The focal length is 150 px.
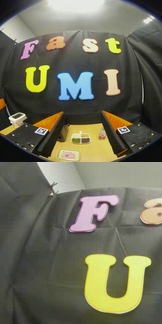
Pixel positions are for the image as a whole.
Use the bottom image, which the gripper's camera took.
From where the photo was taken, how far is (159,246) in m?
0.698

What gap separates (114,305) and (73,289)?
243 millimetres

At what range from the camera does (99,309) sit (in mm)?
652

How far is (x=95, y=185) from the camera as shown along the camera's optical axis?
2.687 meters

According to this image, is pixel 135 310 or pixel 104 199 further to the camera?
pixel 104 199

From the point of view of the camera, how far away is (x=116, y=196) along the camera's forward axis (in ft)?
3.302

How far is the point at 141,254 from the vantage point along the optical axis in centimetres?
72.0

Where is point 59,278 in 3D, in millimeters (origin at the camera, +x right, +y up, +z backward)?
(-128, -214, -830)

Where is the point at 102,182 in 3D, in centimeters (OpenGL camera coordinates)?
(24.8, 126.4, -255.1)

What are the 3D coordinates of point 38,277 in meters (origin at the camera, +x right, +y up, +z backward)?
(-0.278, -0.208, -0.881)

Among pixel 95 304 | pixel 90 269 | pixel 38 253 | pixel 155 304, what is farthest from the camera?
pixel 38 253

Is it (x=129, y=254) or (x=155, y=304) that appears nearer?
(x=155, y=304)

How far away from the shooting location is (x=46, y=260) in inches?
36.20

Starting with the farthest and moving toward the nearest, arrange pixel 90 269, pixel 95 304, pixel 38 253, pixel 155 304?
pixel 38 253 → pixel 90 269 → pixel 95 304 → pixel 155 304

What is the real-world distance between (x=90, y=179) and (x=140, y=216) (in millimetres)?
2122

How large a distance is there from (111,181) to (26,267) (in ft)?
7.254

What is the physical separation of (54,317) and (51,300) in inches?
4.16

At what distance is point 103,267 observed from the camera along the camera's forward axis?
75.5cm

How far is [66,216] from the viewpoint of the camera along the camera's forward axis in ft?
3.467

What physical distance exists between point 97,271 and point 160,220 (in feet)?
1.611

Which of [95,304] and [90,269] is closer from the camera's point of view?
[95,304]

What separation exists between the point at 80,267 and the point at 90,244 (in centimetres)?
16.1

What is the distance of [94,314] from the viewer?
0.655 metres
